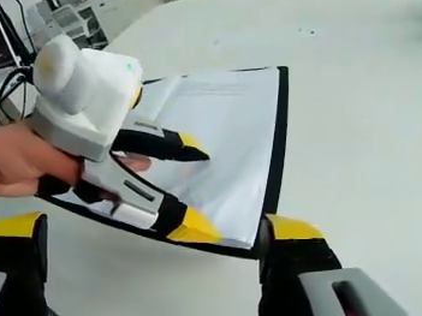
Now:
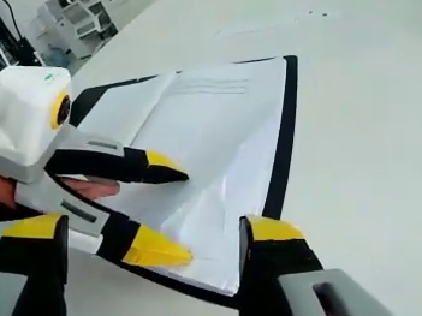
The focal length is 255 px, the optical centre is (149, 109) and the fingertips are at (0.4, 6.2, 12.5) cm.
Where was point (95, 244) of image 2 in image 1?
[150, 220]
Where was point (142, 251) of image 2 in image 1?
[188, 228]
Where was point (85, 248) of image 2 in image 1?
[140, 224]
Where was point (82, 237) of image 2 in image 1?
[139, 213]
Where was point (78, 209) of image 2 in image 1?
[138, 188]
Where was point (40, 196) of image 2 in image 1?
[106, 174]
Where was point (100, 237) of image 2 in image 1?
[156, 214]
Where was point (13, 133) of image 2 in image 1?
[97, 114]
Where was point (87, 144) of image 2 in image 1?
[134, 125]
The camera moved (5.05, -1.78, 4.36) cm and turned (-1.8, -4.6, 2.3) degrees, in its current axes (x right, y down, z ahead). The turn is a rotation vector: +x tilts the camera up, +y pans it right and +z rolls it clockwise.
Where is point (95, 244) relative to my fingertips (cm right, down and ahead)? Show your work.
In image 1: (150, 220)
Lens distortion: too large to triangulate
Depth by eye ≈ 14.5 cm
Right of the camera ≈ -3.4 cm
Down from the camera ≈ 8.7 cm
From the fingertips = (right, down, depth) - fingertips = (-3.4, 8.7, 14.5) - (0.4, 6.2, 12.5) = (-3.8, 2.5, 2.0) cm
Between the fingers? no
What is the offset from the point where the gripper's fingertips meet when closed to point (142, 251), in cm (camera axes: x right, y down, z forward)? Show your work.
In image 1: (188, 228)
Lens distortion: noticeable, but triangulation still works here
Corrected for the turn = (188, 228) rotated by (1.8, 4.6, -2.3) degrees = (213, 218)
Shift in x = 213 - 142 = 71 px
Pixels from centre = 213 - 149 = 64 px
Depth = (focal length · move right - pixels from centre · move ahead) / shift = (255 · 5.05 - 64 · 4.36) / 71 = (1287.75 - 279.04) / 71 = 1008.71 / 71 = 14.2 cm
Right of the camera ≈ -0.4 cm
Down from the camera ≈ 8.9 cm
From the fingertips = (right, down, depth) - fingertips = (-0.4, 8.9, 14.2) - (0.4, 6.2, 12.5) = (-0.8, 2.7, 1.7) cm
Between the fingers? no
